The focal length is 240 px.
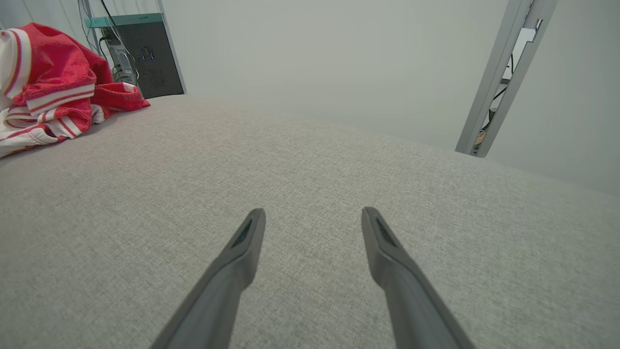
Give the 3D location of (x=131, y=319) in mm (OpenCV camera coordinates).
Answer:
(-93, 66, 121)

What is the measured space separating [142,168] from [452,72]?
565 mm

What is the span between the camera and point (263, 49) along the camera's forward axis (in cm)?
68.3

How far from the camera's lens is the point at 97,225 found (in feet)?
0.574

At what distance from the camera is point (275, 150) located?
26.4 centimetres

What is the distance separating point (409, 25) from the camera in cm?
47.6

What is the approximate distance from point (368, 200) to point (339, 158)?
7.4cm

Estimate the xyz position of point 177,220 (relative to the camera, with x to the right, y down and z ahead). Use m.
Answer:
(-0.098, 0.020, 0.176)

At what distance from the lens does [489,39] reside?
1.383 feet

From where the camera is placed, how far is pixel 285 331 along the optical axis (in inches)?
4.50

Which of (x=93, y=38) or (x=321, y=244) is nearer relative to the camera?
(x=321, y=244)

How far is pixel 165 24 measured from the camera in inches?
32.05

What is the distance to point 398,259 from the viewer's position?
7.7 cm

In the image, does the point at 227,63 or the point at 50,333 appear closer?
the point at 50,333

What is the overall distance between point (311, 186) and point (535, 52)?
0.509 m

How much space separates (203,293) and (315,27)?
0.671m

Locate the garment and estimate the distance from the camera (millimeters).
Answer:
(58, 92), 282 millimeters

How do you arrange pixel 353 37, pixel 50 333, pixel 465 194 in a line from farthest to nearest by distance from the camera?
pixel 353 37, pixel 465 194, pixel 50 333

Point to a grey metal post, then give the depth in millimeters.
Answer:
(489, 86), 461 millimeters
